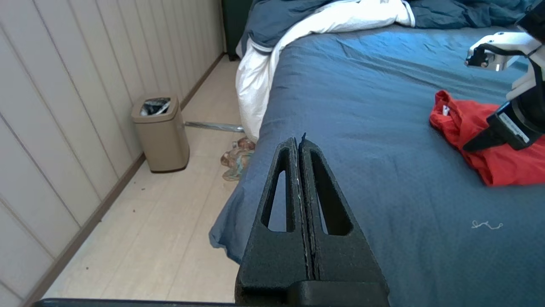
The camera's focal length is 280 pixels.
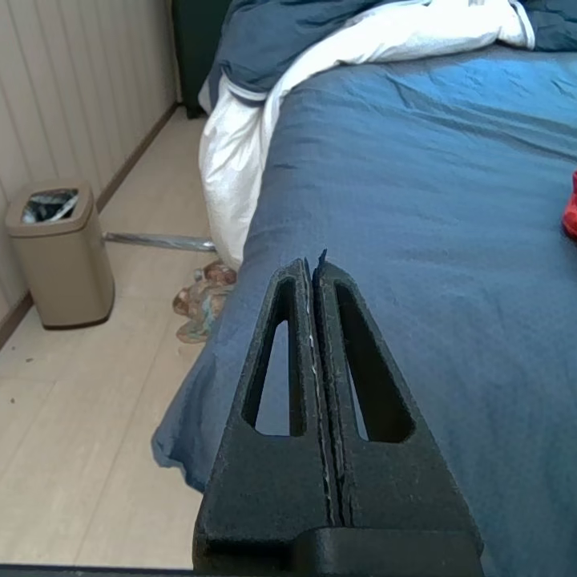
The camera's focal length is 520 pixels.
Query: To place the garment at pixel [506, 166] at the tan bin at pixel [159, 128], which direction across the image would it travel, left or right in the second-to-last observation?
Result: left
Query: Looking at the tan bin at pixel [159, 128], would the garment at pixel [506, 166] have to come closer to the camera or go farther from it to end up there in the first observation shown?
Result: farther
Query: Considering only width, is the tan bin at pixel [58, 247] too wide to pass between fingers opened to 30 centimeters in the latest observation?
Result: no
